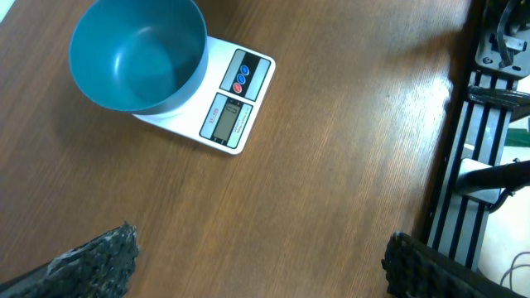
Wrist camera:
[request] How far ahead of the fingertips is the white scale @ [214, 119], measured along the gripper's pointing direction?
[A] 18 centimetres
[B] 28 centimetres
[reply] B
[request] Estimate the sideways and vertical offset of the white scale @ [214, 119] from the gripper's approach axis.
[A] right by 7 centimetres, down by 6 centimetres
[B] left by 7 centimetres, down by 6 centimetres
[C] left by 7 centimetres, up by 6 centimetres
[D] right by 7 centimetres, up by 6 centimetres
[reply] B
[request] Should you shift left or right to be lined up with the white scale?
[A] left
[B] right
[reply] A
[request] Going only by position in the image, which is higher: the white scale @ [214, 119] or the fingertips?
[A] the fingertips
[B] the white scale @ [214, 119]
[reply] B
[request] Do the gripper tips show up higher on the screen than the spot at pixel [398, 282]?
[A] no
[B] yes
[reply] B
